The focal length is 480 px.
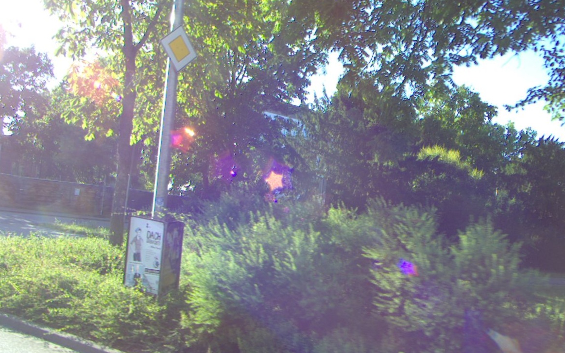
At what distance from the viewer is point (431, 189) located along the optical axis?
28462mm

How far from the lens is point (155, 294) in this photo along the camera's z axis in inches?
229

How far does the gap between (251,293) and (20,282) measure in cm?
343

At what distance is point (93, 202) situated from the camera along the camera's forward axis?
36558 millimetres

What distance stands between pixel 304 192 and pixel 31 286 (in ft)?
61.7

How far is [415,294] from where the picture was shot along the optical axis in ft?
12.3

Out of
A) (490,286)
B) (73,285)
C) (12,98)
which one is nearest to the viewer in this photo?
(490,286)

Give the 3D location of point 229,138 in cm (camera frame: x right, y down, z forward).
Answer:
(-187, -129, 1763)

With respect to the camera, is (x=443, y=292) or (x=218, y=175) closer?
(x=443, y=292)

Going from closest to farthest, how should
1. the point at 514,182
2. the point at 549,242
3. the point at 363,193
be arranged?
the point at 363,193 → the point at 549,242 → the point at 514,182

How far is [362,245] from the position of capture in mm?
5725

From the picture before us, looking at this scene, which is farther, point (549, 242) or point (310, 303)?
point (549, 242)

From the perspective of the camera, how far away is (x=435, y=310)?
11.5 ft

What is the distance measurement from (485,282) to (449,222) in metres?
22.4

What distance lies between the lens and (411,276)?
376cm

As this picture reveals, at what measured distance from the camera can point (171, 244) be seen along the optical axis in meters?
6.02

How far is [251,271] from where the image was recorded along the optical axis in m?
4.65

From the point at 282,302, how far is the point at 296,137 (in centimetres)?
2115

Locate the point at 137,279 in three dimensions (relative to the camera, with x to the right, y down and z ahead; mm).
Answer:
(-1779, 1233, 5951)

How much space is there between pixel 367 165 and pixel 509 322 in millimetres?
20784

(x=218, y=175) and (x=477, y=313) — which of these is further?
(x=218, y=175)

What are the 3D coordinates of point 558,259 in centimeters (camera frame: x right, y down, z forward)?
(1944, 550, 3201)

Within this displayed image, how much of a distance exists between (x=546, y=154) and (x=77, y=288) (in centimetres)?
3638
